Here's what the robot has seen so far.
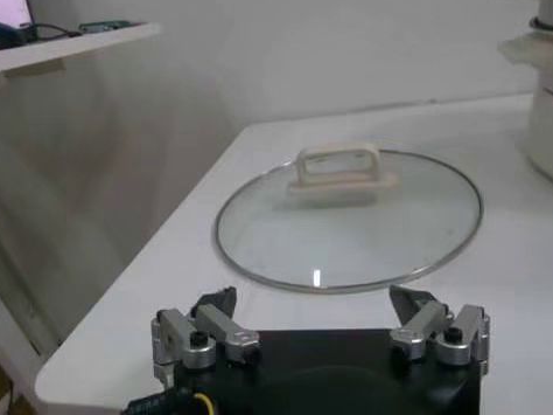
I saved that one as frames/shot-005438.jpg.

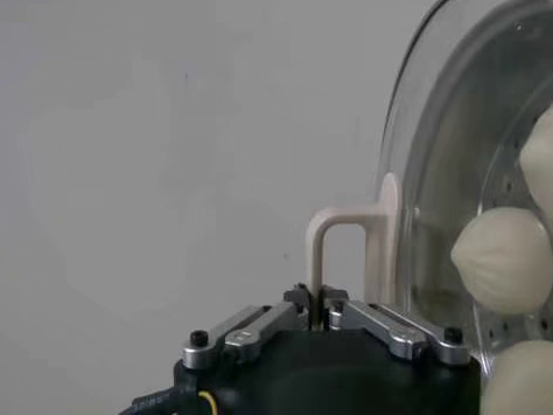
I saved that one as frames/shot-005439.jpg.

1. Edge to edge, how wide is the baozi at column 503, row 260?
6.2 cm.
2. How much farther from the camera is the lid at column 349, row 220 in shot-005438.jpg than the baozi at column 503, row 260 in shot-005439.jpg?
14.3 cm.
